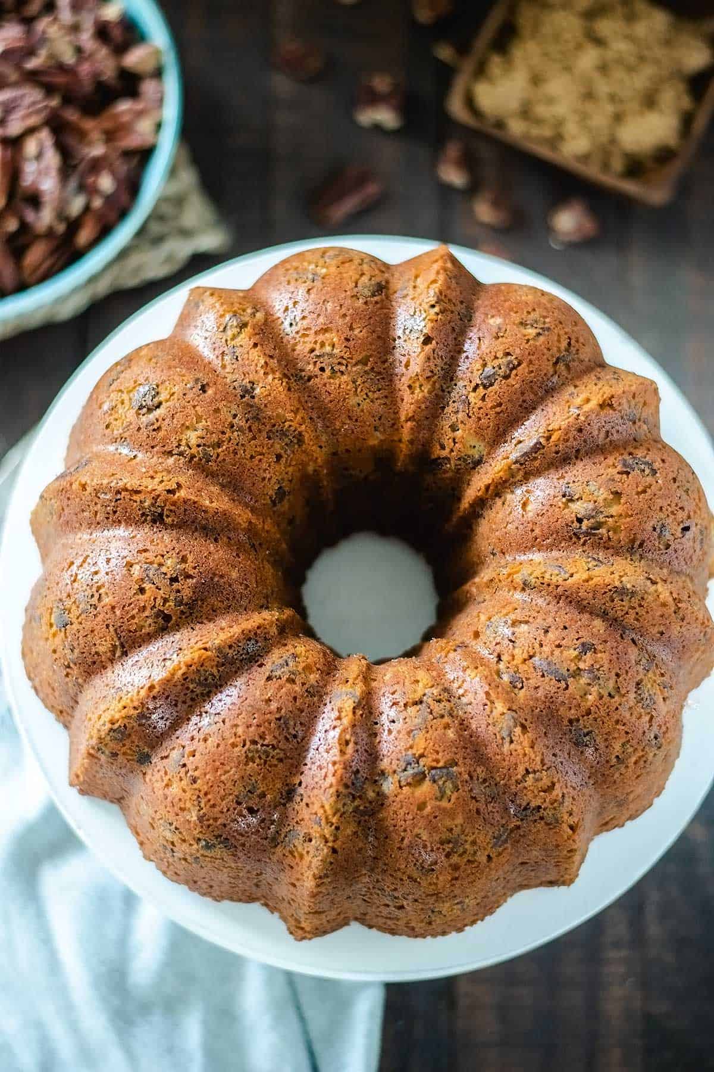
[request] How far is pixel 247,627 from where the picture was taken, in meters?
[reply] 0.555 meters
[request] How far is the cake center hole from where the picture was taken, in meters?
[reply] 0.635 meters
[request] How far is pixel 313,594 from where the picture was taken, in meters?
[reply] 0.636 meters
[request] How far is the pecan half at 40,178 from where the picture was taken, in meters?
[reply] 0.669 meters
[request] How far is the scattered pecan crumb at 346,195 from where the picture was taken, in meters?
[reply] 0.726 meters
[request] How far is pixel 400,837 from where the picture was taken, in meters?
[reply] 0.544 meters
